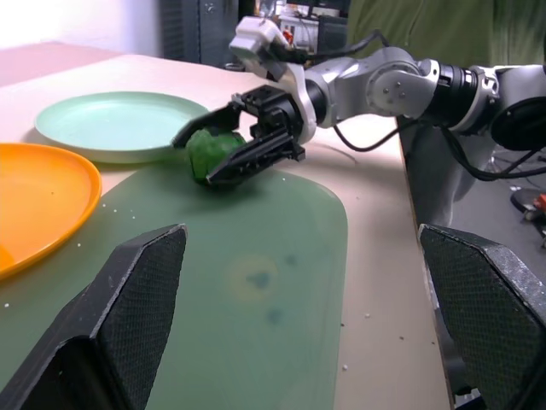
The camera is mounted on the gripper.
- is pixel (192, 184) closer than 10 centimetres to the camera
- Nope
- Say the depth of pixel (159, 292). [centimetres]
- 8.1 centimetres
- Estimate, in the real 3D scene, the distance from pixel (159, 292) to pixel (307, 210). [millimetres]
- 230 millimetres
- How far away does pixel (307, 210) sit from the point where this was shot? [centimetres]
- 30.3 centimetres
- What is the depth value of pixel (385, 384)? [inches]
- 7.0 inches
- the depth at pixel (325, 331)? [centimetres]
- 20.1 centimetres
